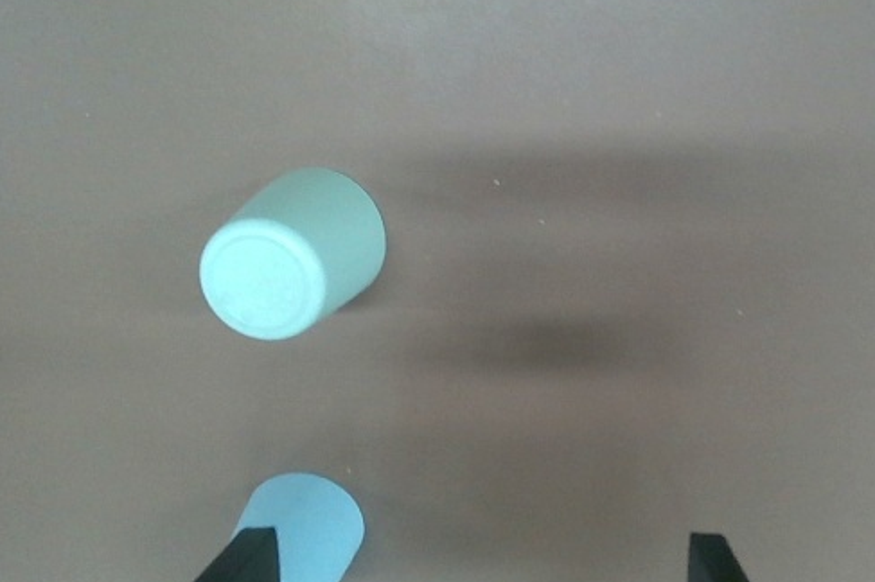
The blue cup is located 254 millimetres from the end effector's fingertips.
